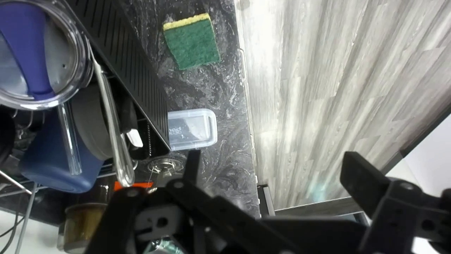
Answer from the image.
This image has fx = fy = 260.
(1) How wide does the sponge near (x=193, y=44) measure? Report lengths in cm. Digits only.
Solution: 7.4
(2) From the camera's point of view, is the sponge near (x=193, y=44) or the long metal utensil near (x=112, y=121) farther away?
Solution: sponge
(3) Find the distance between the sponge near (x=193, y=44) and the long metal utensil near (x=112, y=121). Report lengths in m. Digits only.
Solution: 0.210
